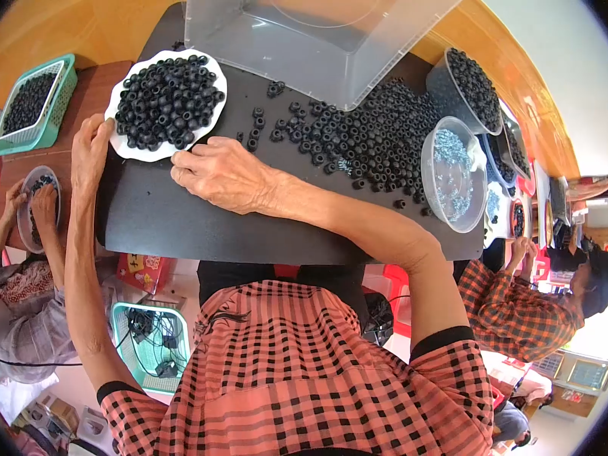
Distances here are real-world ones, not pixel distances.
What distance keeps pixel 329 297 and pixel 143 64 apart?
0.526 m

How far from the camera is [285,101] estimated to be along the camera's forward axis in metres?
0.324

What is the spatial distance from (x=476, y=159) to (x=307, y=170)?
1.383 feet

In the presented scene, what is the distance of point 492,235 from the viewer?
633mm

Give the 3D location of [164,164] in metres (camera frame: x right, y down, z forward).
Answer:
(-0.184, -0.083, 0.261)

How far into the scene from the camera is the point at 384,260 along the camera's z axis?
287mm

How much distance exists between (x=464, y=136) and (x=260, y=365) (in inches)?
23.15

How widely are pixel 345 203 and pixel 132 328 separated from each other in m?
0.931

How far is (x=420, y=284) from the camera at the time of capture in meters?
0.245

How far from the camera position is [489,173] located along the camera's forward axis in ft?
1.830

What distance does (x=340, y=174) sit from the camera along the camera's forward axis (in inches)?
13.61

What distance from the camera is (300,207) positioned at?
0.260 meters

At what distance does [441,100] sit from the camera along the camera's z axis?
39.1 cm

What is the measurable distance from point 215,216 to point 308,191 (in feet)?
0.571

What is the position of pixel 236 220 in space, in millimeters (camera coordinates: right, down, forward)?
(-110, -12, 370)

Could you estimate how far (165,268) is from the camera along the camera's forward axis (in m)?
0.847

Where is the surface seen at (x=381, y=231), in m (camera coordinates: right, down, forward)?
(0.091, 0.004, 0.266)
